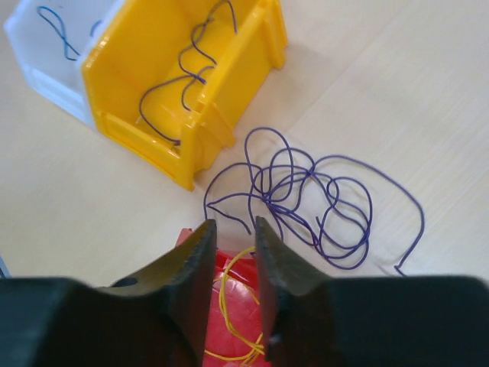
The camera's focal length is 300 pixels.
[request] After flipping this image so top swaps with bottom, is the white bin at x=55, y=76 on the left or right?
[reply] Left
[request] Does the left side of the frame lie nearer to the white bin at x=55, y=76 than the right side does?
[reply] Yes
